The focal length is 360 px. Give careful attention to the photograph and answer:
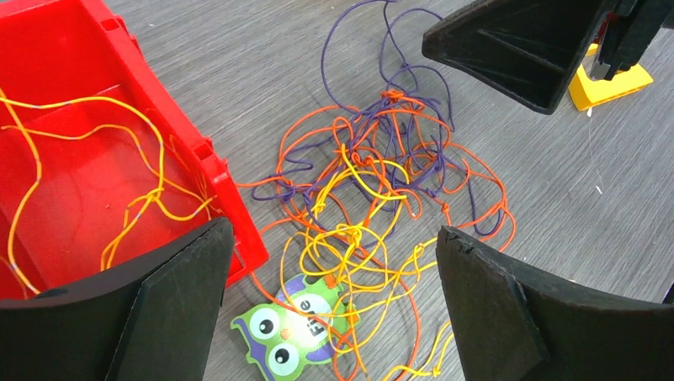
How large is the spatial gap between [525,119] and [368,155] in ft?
0.536

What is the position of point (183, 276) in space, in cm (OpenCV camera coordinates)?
(-4.3, 2.4, 10.3)

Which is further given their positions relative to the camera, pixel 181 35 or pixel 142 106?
pixel 181 35

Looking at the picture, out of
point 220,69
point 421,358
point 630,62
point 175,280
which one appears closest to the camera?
point 175,280

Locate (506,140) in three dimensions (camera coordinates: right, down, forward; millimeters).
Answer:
(152, -44, 321)

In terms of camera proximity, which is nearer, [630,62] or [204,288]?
[204,288]

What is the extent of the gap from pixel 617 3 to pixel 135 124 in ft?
0.911

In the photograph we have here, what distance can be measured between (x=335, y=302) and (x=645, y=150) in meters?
0.350

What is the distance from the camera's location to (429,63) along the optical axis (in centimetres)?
33.2

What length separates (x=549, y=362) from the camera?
0.070m

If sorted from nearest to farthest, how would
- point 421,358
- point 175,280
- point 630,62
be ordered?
point 175,280 < point 630,62 < point 421,358

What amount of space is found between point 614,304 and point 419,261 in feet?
0.664

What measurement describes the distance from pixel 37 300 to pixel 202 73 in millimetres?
247

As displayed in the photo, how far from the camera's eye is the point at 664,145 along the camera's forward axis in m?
0.361

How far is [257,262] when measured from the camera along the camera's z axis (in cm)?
21.2

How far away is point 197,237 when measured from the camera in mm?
121

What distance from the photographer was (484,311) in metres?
0.100

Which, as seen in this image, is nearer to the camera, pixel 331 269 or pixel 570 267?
pixel 331 269

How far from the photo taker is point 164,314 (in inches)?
3.63

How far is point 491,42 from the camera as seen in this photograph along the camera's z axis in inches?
7.13

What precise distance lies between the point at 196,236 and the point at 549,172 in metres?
0.308

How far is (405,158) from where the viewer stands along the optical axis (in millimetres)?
292

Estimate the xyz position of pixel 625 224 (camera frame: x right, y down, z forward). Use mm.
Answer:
(257, 30, 316)
